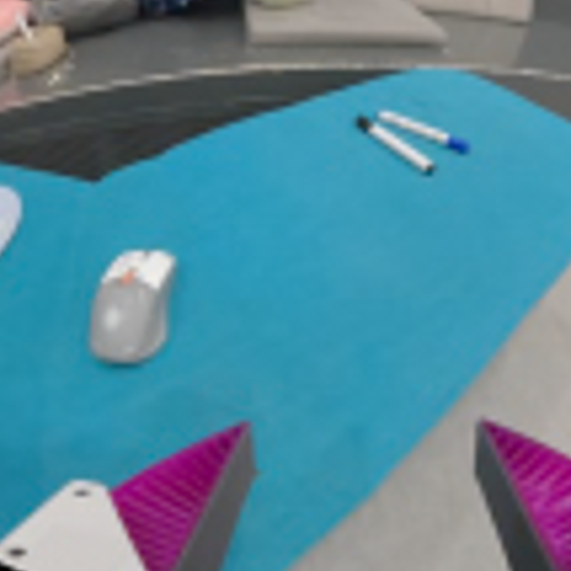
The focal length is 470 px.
Question: which one is more distant the blue mat located at 280,301 or pixel 280,498
Answer in a sentence.
Answer: It's the blue mat located at 280,301.

Question: What's the 3D distance the grey computer mouse located at 136,306 to the blue mat located at 280,301 in mm? No need to be exact. Tell me briefly.
Answer: About 132 mm apart.

Question: Pixel 338,226 vs the grey computer mouse located at 136,306: is the first one farther from the camera?
Answer: Yes.

Question: Okay, pixel 354,226 versus pixel 125,424: which one's closer to the camera? Tell me briefly.
Answer: Pixel 125,424.

Question: Quick one: depth of pixel 216,376 in mm? No need to be exact. Tell me briefly.
Answer: Somewhere near 377 mm.

